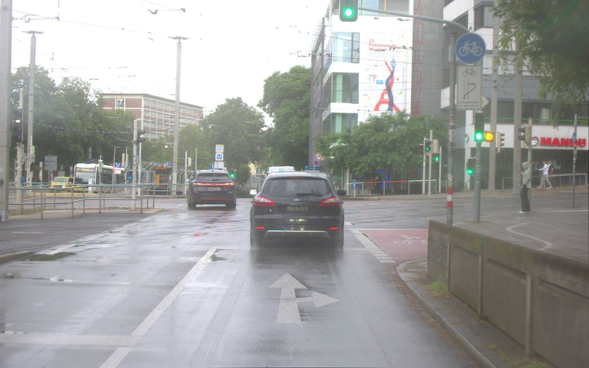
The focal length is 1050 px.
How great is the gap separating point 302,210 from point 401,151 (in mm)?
55562

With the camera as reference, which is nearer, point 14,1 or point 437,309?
point 437,309

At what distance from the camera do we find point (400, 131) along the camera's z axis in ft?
243

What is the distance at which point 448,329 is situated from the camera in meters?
9.77

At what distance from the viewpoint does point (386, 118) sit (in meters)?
74.3

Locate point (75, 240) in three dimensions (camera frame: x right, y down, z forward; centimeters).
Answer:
(-425, 117, 2063)

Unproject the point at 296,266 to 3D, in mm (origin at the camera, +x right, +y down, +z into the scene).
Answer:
(54, 1305, 15902)

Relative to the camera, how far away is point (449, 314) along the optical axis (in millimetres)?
10370

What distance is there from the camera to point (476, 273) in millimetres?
10962

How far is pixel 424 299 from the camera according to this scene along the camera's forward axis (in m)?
12.2

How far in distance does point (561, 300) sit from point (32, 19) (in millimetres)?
23990

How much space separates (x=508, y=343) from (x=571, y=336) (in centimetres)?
140

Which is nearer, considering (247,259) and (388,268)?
(388,268)

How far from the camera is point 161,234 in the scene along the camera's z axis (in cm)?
2333

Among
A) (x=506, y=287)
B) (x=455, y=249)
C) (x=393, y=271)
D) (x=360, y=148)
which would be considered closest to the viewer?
(x=506, y=287)

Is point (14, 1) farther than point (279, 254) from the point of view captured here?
Yes

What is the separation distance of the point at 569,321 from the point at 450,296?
4652mm

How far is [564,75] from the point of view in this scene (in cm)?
1643

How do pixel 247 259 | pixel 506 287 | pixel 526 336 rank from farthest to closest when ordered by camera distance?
pixel 247 259
pixel 506 287
pixel 526 336

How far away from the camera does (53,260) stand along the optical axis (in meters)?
15.9

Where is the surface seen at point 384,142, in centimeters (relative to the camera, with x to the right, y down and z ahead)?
(639, -259, 7288)

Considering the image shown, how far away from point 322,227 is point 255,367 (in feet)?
36.8

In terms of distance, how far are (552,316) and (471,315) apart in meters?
2.64
